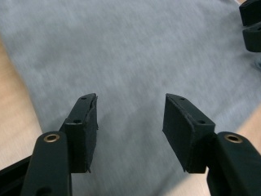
Comparing the spot at pixel (123, 168) and the spot at pixel (25, 91), the more distant object is the spot at pixel (25, 91).
Seen from the camera, the grey cloth at (124, 53) lies at a depth of 5.5 in.
The camera is separated from the spot at pixel (199, 181) by 4.5 in.
